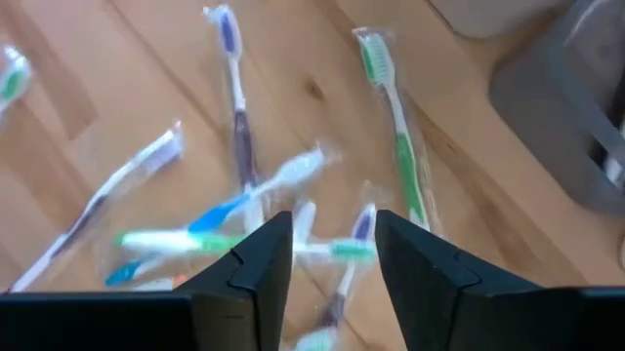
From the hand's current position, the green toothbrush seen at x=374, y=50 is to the right.
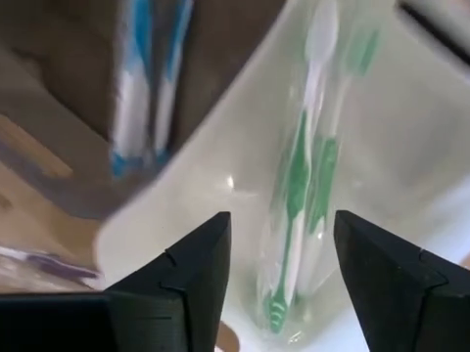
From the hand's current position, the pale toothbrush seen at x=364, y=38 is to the right.
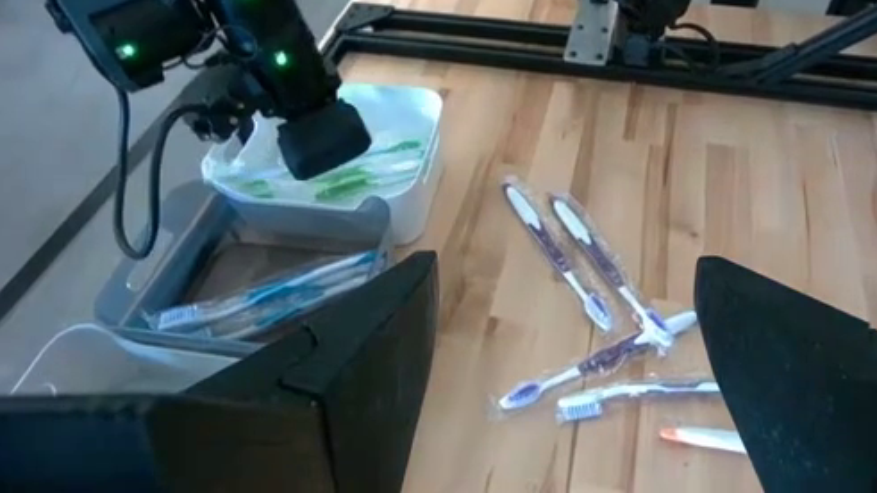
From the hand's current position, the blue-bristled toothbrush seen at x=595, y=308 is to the right.
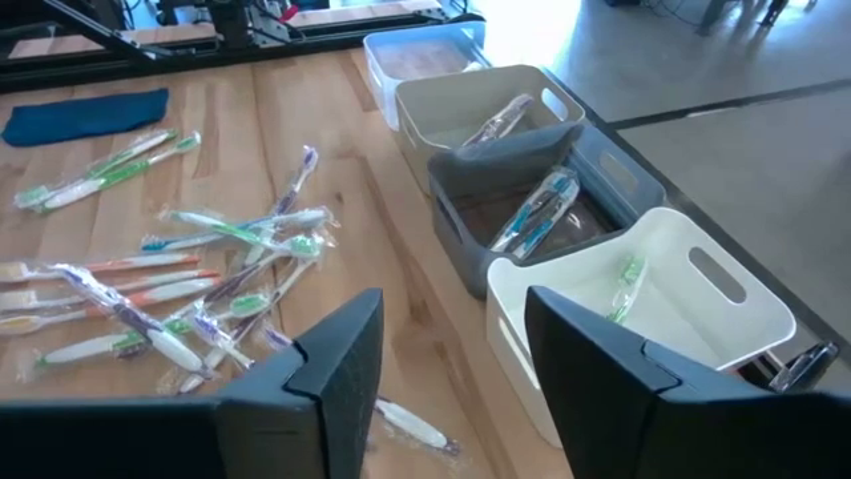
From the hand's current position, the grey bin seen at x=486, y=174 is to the right.
